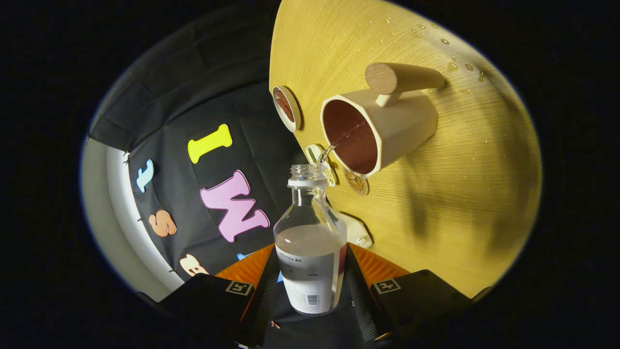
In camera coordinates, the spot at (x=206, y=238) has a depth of 0.678 m.
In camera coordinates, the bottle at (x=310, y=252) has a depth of 0.103 m.
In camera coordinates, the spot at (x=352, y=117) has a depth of 0.139 m.
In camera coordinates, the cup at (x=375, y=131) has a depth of 0.087 m.
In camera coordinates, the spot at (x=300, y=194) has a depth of 0.120 m.
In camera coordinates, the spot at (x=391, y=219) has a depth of 0.325 m.
